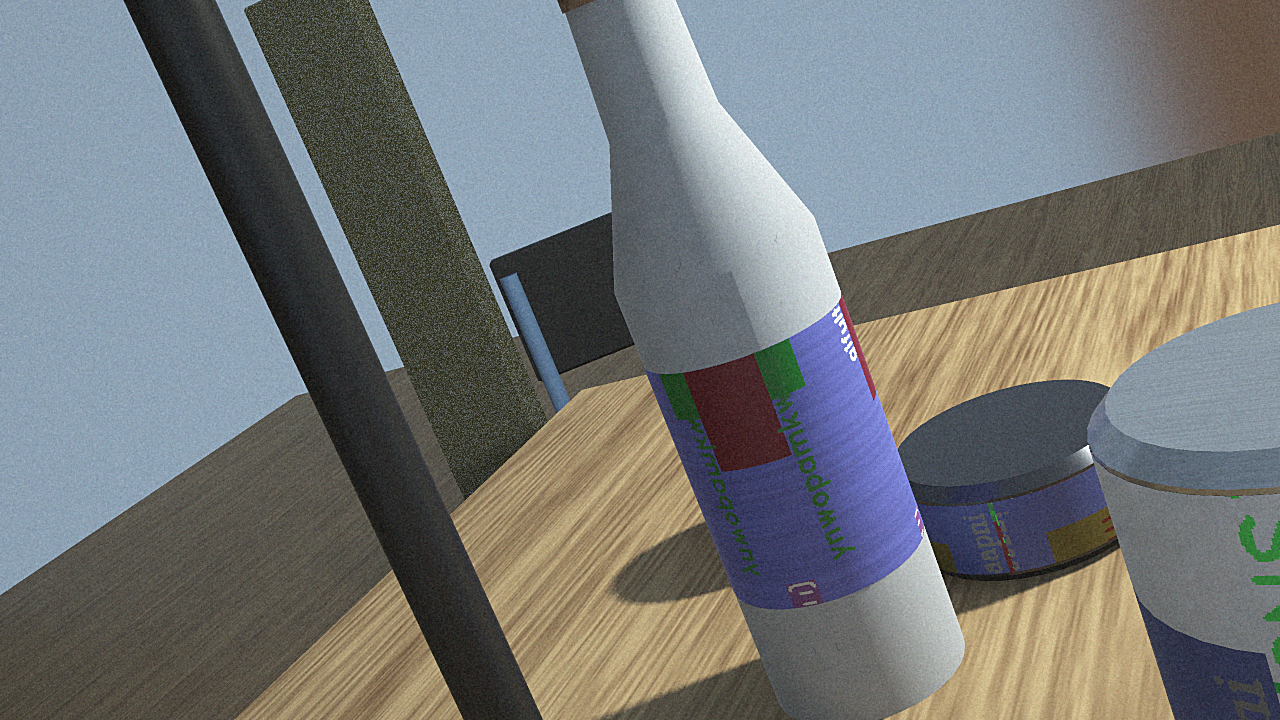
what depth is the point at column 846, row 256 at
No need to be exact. About 4.88 metres.
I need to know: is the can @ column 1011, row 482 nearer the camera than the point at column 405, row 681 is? yes
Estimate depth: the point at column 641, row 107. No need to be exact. Roughly 0.35 metres.
